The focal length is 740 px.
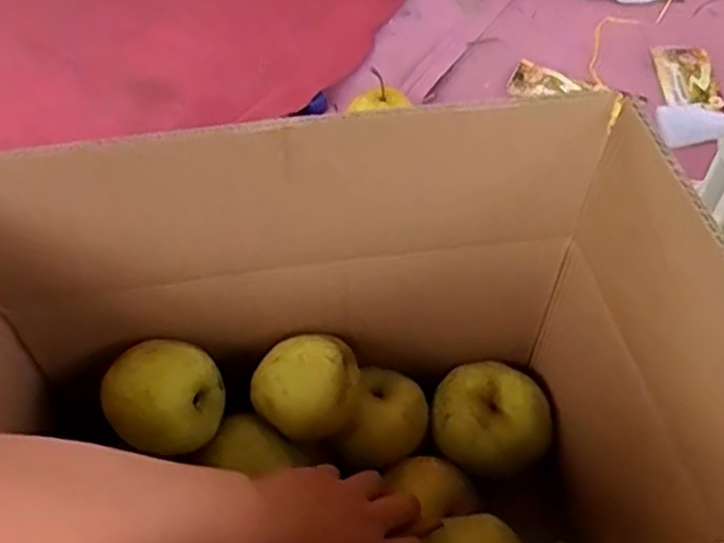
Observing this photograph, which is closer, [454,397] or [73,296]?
[73,296]

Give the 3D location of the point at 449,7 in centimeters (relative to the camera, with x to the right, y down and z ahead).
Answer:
(12.9, -39.1, 110.0)

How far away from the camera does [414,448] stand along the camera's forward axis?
23.14 inches

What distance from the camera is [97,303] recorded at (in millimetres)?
493

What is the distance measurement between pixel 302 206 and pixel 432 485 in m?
0.229

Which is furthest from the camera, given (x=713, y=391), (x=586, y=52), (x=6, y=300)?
(x=586, y=52)

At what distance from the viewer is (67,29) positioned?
0.940m

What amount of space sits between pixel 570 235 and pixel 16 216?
347 millimetres

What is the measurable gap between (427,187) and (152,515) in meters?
0.264

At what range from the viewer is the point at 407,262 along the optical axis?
0.529 m

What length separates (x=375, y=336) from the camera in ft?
1.893

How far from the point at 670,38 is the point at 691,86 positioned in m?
0.100

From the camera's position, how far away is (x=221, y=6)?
3.322 ft

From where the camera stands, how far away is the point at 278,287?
0.522m

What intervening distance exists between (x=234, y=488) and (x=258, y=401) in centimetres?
15.6

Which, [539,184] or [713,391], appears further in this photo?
[539,184]

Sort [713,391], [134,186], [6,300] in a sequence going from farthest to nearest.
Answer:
[6,300] > [134,186] > [713,391]

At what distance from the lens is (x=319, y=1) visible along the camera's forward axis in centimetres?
106.7

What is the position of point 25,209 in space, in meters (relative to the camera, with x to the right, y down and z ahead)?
(-0.185, -0.034, 0.408)

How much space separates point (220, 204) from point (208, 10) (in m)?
0.659

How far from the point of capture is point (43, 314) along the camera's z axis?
19.28 inches

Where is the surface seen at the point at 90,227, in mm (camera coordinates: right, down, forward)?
(-158, -26, 431)

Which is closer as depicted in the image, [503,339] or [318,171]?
[318,171]
